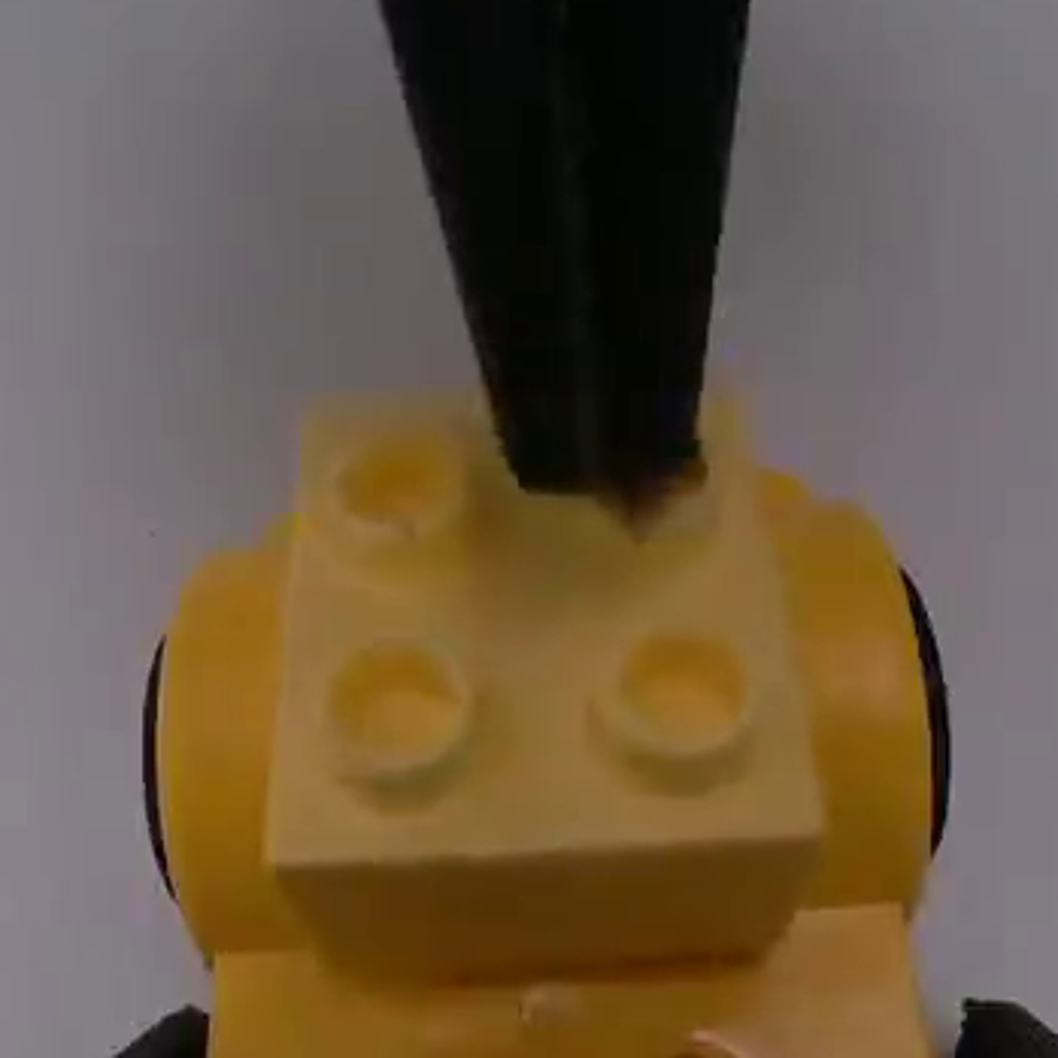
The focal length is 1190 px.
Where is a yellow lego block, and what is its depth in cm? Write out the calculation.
Location: (544, 762)
Edge pixels: (280, 691), (798, 691)
Size in pixels = 798 - 280 = 518 px
Actual size ≈ 3.2 cm
Depth = focal length · actual size / size in pixels = 1190 · 3.2 / 518 = 7.4 cm
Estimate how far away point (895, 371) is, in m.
0.14
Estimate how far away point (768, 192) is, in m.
0.15
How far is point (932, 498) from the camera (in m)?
0.13
